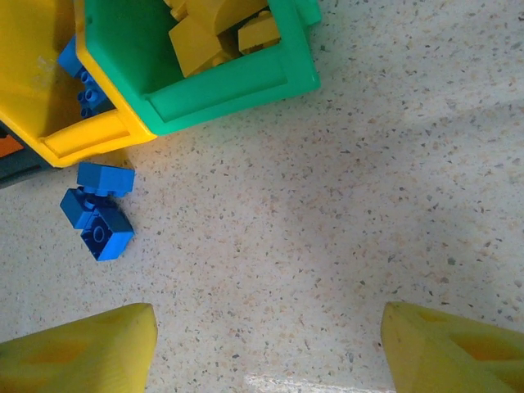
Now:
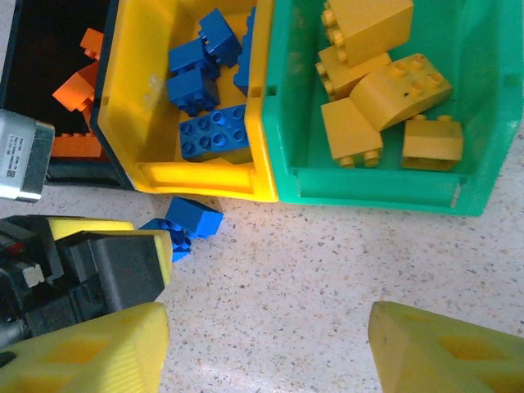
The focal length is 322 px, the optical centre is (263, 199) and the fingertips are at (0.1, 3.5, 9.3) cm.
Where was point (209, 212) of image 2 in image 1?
[110, 167]
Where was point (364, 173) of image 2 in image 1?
[204, 76]
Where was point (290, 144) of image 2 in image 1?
[135, 71]
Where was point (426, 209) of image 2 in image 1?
[275, 95]
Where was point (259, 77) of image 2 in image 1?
[81, 12]
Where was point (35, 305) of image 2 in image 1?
out of view
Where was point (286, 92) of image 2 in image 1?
[111, 19]
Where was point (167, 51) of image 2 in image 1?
[54, 33]
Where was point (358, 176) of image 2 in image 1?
[201, 82]
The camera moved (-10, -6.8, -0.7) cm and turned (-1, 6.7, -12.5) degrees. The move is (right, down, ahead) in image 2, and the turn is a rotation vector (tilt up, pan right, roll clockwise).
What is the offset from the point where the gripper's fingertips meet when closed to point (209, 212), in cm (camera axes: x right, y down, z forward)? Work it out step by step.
Same point in image 1: (110, 167)
Lens distortion: small
With the camera's turn undone = (110, 167) rotated by (1, -6.7, 12.5) degrees = (73, 120)
Shift in x = 73 - 209 = -136 px
Pixels from centre = 73 - 263 = -190 px
Depth = (focal length · move right - pixels from centre · move ahead) / shift = (322 · (-10) - (-190) · (-0.7)) / (-136) = (-3220 - 133) / (-136) = -3353 / (-136) = 24.7 cm
Right of the camera = (x - centre x) · depth / focal length = (209 - 263) · 24.7 / 322 = -4.1 cm
Down from the camera = (y - centre y) · depth / focal length = (212 - 199) · 24.7 / 322 = 1.0 cm
From the fingertips = (right, down, depth) - fingertips = (-4.1, 1.0, 24.7) - (0.1, 3.5, 9.3) = (-4.2, -2.5, 15.4) cm
Between the fingers? no
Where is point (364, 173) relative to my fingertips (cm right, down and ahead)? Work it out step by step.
Same point in image 1: (204, 76)
Lens distortion: small
With the camera's turn undone = (204, 76) rotated by (1, -6.7, 12.5) degrees = (194, 52)
Shift in x = 194 - 364 = -170 px
Pixels from centre = 194 - 263 = -69 px
Depth = (focal length · move right - pixels from centre · move ahead) / shift = (322 · (-10) - (-69) · (-0.7)) / (-170) = (-3220 - 48.3) / (-170) = -3268.3 / (-170) = 19.2 cm
Right of the camera = (x - centre x) · depth / focal length = (364 - 263) · 19.2 / 322 = 6.0 cm
Down from the camera = (y - centre y) · depth / focal length = (173 - 199) · 19.2 / 322 = -1.6 cm
From the fingertips = (right, down, depth) - fingertips = (6.0, -1.6, 19.2) - (0.1, 3.5, 9.3) = (5.9, -5.1, 9.9) cm
Between the fingers? no
